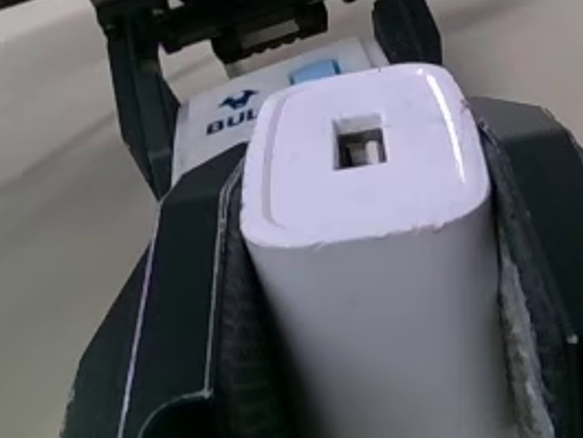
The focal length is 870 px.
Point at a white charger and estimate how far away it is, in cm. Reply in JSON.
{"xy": [364, 201], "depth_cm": 7.3}
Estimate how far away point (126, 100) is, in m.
0.219
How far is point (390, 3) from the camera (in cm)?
22.7
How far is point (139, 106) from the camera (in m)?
0.216
